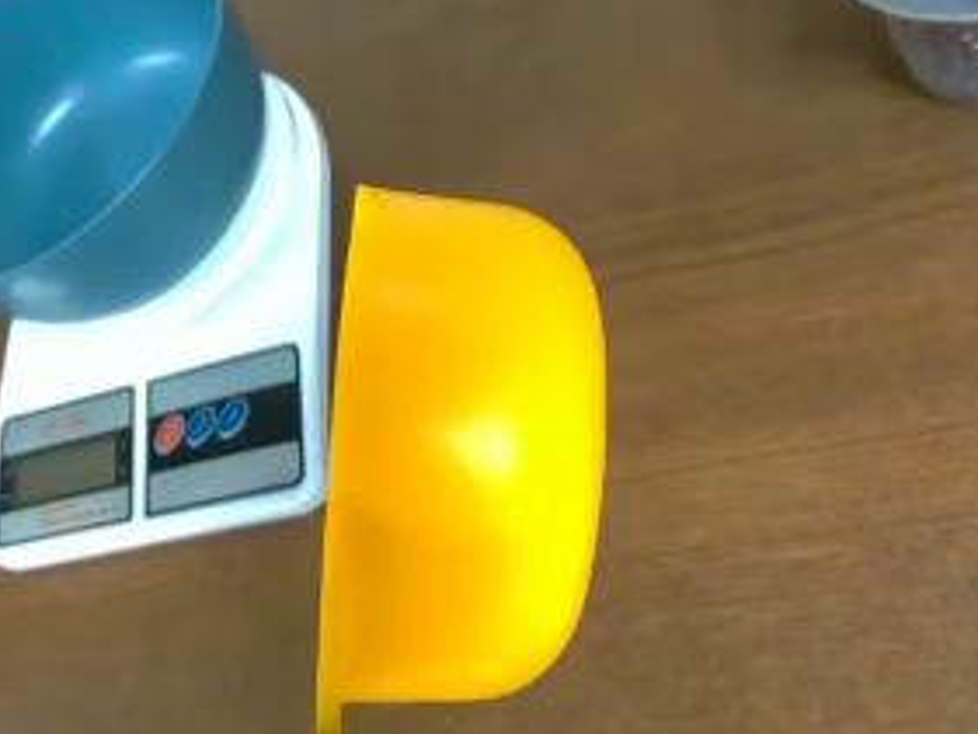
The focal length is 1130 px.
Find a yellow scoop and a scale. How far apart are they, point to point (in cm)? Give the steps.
Yellow scoop: pixel (475, 370), depth ≈ 10.1 cm
Scale: pixel (158, 422), depth ≈ 43.5 cm
Offset in the image plane ≈ 8.6 cm
Depth offset = 43.5 - 10.1 = 33.4 cm
Total distance = sqrt(offset in the image plane^2 + depth offset^2) = sqrt(8.6^2 + 33.4^2) = 34.5 cm
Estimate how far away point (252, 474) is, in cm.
40.8
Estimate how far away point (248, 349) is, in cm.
42.8
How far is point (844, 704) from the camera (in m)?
0.30
